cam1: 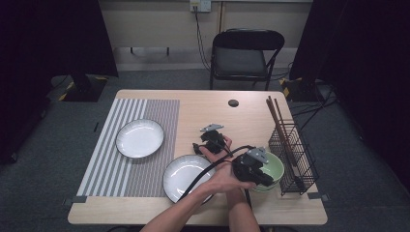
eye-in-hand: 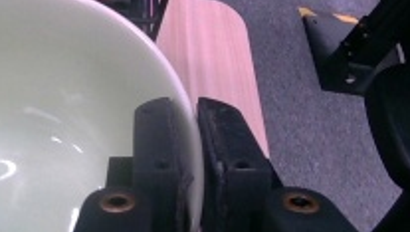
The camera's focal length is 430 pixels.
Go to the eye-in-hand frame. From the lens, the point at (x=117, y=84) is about 14.0 cm away.
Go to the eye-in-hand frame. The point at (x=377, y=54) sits 127.9 cm from the camera.
